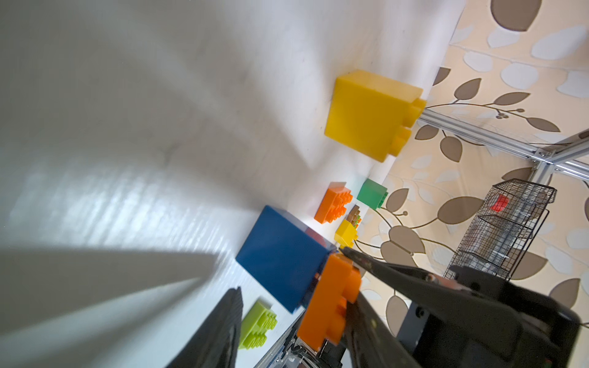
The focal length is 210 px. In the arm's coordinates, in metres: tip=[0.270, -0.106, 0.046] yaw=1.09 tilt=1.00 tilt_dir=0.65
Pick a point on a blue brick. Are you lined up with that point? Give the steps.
Blue brick: at (284, 257)
Going straight down, the gripper lands at: (282, 289)
Offset right in the picture ≈ 0.010 m
Offset up in the picture ≈ 0.009 m
Picture right, in the arm's axes = (cos(yaw), sin(yaw)) = (cos(1.09), sin(1.09)) = (0.462, 0.887)
Picture up, in the arm's axes = (-sin(yaw), cos(yaw)) = (-0.887, 0.462)
Move = offset right × picture right + offset up × picture up = 0.010 × (0.462, 0.887) + 0.009 × (-0.887, 0.462) = (-0.003, 0.013) m
Target = tip + move = (0.270, -0.106) + (-0.003, 0.013) = (0.267, -0.093) m
Length of the move = √((-0.003)² + 0.013²) = 0.013 m
Lined up (within 0.02 m)? 0.013 < 0.02, so yes
